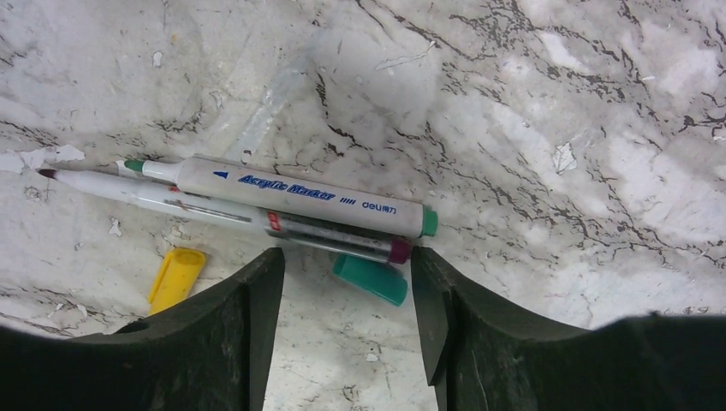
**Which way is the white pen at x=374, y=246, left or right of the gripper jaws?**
right

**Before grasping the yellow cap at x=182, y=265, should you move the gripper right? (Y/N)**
N

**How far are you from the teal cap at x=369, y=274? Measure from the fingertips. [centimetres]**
1 cm

